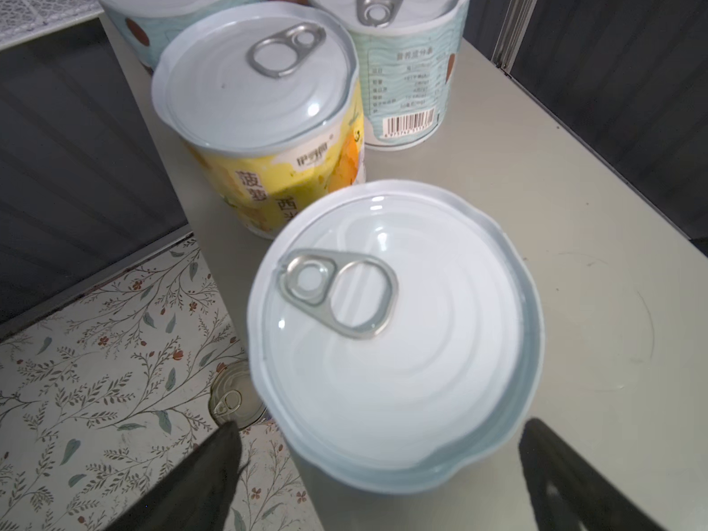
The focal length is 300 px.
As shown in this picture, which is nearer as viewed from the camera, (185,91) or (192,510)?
(192,510)

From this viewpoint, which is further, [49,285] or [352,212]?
[49,285]

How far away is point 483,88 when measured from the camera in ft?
0.611

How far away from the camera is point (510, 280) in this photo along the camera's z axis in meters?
0.085

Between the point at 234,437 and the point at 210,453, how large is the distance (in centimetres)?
1.2

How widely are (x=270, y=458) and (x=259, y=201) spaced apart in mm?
424

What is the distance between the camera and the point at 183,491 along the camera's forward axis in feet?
0.234

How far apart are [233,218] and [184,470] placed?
116 mm

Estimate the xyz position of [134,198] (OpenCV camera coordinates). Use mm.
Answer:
(-355, -102, 525)

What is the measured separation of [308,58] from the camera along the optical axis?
4.64 inches

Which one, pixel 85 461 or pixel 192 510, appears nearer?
pixel 192 510

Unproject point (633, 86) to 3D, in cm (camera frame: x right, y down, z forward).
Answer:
(51.3, -30.7, 50.4)

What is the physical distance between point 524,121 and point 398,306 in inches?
6.26

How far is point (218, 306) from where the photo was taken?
527mm

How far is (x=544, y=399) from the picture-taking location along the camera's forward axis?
0.120 meters

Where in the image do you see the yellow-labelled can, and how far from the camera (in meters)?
(392, 330), 0.082 meters

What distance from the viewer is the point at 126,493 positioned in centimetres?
44.0

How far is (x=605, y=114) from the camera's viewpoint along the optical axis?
22.42 inches
